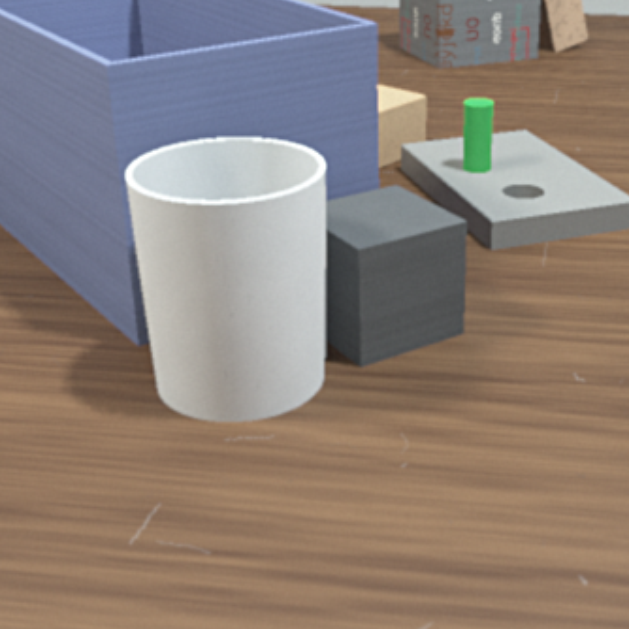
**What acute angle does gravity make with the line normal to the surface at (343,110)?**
about 90 degrees

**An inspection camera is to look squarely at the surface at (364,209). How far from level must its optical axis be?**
about 90 degrees

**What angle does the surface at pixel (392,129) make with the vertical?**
about 0 degrees

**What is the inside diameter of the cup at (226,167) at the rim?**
about 5.0 cm

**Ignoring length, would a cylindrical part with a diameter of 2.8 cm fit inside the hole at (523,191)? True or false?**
false

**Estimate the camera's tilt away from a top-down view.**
about 63 degrees

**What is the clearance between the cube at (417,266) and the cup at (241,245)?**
about 0.6 cm

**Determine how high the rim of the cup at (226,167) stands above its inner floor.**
about 6.1 cm

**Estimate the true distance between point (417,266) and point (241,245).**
about 6.7 cm

